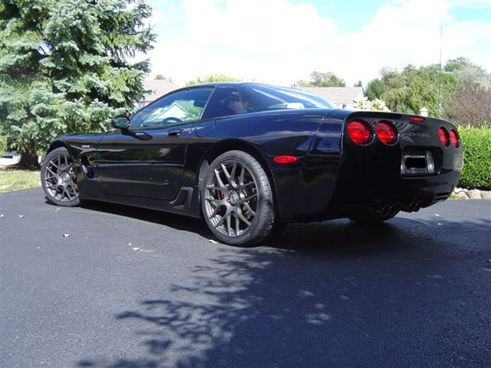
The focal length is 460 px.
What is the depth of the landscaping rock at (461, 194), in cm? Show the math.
Opposite edges: (451, 194), (469, 194)
Actual span ≈ 29.1 cm
Apparent span = 469 - 451 = 18 px
Distance = focal length · actual span / apparent span = 460 · 29.1 / 18 = 743.7 cm
